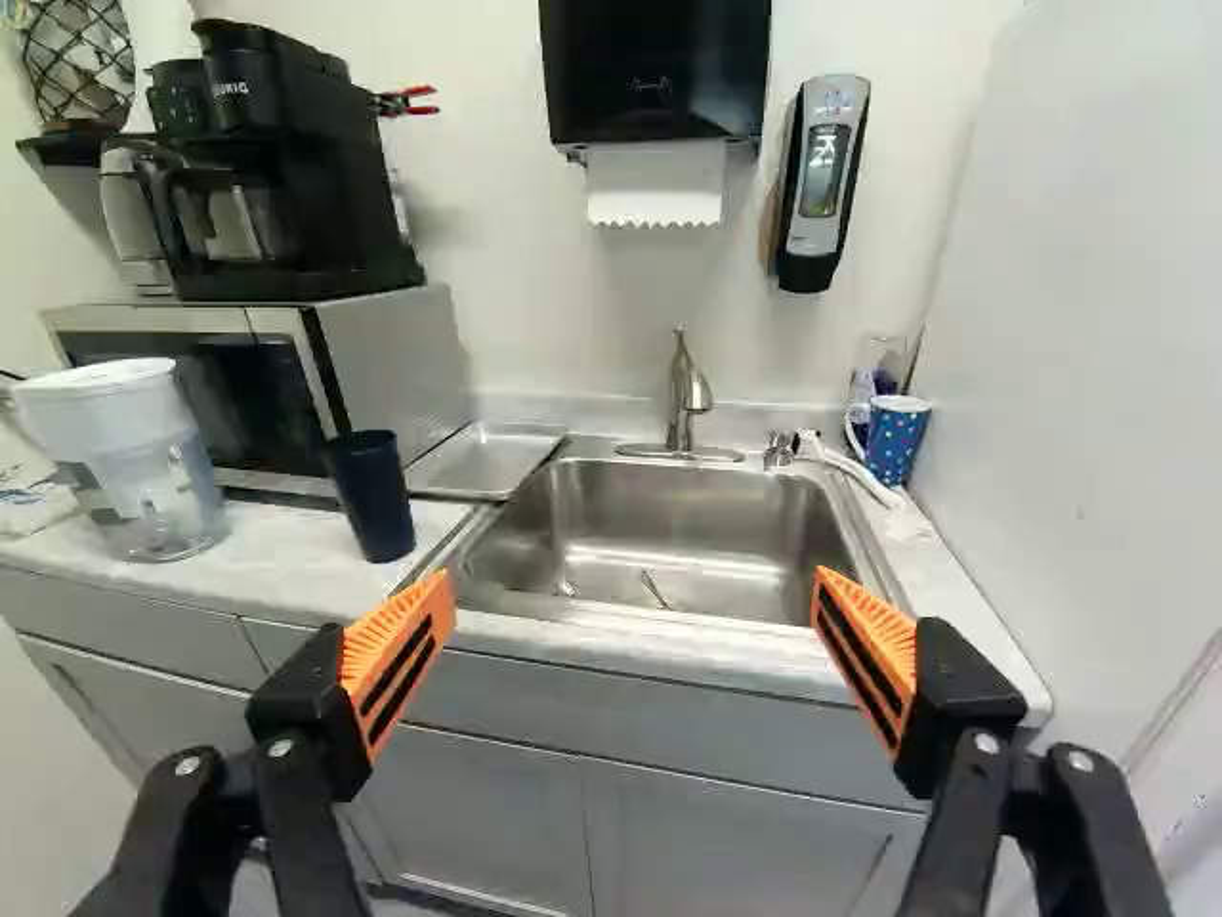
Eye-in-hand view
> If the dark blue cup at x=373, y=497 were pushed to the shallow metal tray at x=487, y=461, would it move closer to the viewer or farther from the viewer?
Farther.
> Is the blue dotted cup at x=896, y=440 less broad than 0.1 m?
Yes.
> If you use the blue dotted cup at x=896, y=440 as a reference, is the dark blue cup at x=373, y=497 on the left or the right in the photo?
Left.
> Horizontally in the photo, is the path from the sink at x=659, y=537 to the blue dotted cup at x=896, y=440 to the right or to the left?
Right.
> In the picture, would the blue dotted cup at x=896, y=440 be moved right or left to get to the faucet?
Left.
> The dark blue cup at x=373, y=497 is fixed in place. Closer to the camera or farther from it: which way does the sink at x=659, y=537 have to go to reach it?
Closer.
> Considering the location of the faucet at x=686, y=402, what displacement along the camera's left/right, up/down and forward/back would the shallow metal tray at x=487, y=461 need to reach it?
Right: 0.370 m; up: 0.082 m; back: 0.215 m.
